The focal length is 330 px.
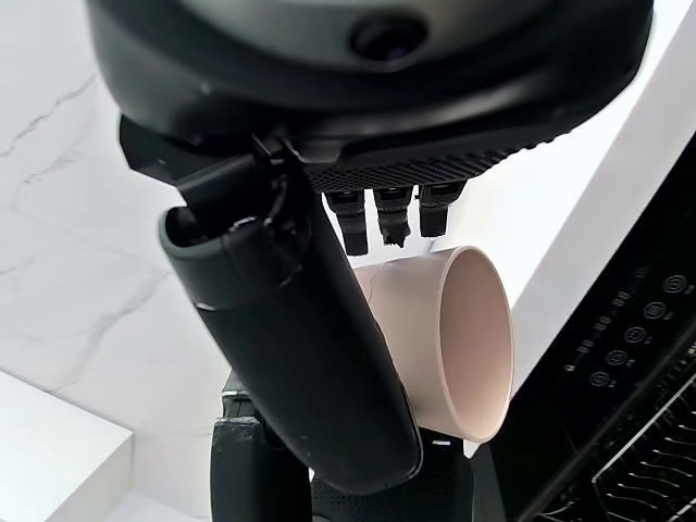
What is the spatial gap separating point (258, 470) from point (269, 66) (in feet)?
0.45

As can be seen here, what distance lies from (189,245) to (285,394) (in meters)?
0.04

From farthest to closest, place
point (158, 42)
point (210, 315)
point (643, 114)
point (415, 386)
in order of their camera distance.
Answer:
point (643, 114), point (415, 386), point (210, 315), point (158, 42)

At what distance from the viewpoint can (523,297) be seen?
0.834ft

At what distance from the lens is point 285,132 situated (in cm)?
5.6

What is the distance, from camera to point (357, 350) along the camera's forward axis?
76 mm

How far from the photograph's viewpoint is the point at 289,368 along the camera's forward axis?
0.229ft

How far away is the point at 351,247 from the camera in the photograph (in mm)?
165

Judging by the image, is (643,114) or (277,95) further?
(643,114)

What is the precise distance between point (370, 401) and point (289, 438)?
22mm

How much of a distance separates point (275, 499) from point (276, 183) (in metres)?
0.13

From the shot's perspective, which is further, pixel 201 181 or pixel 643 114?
pixel 643 114

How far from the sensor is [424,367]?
13.9cm

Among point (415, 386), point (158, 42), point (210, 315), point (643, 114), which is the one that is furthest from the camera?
point (643, 114)

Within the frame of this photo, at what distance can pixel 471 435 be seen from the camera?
0.484ft

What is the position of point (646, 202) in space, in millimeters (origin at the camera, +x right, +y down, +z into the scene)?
(191, -45, 209)

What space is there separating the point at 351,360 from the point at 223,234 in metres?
0.04

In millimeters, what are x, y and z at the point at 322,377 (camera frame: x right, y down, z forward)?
(-5, 23, 73)

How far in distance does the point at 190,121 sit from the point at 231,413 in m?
0.12

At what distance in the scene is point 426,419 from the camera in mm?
148

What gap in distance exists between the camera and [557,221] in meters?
0.26

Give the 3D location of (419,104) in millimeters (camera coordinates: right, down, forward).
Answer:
(11, -26, 51)

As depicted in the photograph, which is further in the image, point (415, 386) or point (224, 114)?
point (415, 386)
